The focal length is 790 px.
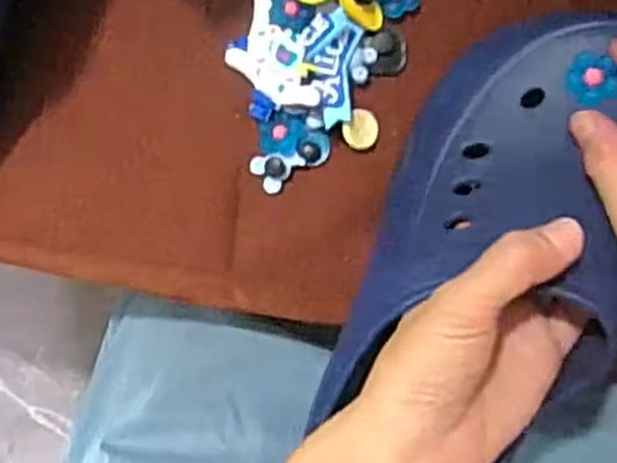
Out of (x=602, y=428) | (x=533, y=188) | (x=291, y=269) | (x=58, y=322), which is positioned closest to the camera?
(x=533, y=188)

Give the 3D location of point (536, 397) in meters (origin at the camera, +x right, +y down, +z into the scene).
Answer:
(0.095, 0.067, 0.339)

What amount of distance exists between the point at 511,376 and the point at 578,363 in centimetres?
19.6

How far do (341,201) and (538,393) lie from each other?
137 mm

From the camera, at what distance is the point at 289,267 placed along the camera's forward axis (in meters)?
0.419

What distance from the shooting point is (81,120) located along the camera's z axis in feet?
1.389

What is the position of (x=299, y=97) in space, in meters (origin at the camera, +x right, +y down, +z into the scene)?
(-0.004, -0.068, 0.389)

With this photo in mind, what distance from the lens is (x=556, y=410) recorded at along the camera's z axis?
1.664 feet

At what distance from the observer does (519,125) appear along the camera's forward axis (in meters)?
0.360

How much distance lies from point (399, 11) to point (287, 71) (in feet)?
0.235

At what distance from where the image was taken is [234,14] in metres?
0.446

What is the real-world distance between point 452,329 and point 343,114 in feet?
0.455

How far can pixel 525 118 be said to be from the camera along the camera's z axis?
361mm

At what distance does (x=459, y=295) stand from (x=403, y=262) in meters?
0.062

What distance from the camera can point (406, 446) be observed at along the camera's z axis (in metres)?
0.308

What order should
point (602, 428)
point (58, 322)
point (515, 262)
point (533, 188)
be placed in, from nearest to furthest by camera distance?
1. point (515, 262)
2. point (533, 188)
3. point (602, 428)
4. point (58, 322)

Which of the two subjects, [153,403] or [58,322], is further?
[58,322]

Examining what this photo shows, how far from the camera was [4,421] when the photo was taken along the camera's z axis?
1.101m

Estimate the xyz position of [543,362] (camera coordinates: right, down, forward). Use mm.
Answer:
(99, 53, 342)

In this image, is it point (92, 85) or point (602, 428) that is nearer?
point (92, 85)

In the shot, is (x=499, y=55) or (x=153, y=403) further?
(x=153, y=403)

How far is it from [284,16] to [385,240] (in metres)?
0.133

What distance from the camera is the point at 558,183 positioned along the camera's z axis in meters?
0.345
